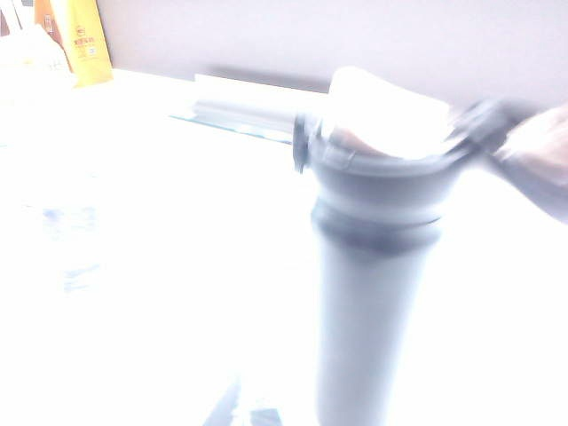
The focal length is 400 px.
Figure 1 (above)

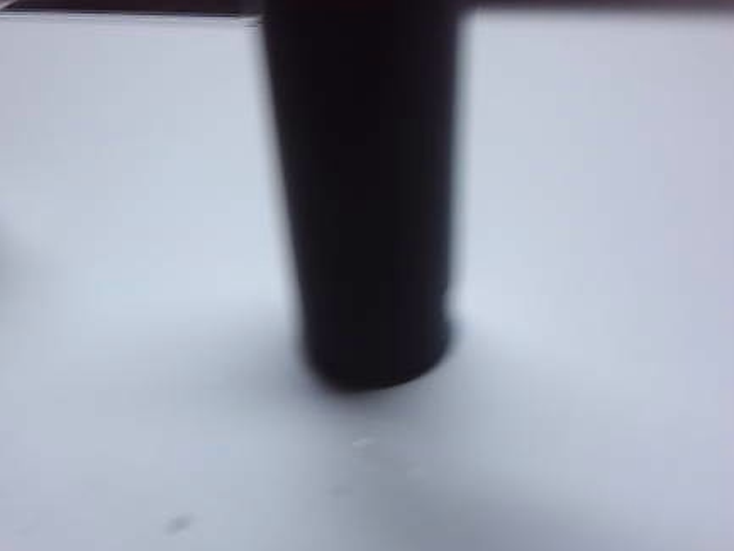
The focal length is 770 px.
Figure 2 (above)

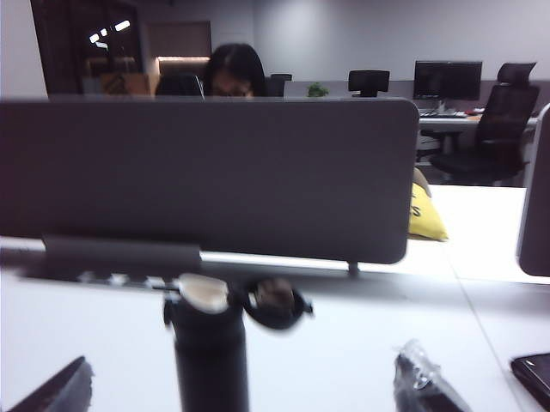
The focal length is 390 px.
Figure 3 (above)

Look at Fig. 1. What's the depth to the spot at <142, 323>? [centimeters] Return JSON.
{"value_cm": 35.4}
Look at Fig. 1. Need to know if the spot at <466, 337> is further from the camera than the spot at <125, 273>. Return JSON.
{"value": false}
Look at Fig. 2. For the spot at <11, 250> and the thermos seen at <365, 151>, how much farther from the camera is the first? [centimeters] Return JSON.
{"value_cm": 15.6}
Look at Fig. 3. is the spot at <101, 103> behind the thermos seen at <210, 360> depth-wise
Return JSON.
{"value": true}
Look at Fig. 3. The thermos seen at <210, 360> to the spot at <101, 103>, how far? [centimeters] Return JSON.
{"value_cm": 64.0}
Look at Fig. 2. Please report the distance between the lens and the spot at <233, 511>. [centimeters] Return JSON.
{"value_cm": 24.9}
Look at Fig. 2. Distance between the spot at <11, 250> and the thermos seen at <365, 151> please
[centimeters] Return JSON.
{"value_cm": 24.2}
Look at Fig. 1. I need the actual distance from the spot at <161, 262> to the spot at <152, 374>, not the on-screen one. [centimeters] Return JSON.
{"value_cm": 13.3}
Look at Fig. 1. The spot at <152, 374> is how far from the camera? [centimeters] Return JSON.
{"value_cm": 31.2}
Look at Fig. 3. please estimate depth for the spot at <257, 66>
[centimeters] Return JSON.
{"value_cm": 134.7}
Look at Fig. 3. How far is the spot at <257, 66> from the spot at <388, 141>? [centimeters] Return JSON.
{"value_cm": 78.5}
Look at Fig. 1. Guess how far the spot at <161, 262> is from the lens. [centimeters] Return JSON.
{"value_cm": 42.0}
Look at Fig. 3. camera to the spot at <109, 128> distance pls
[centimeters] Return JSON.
{"value_cm": 79.8}
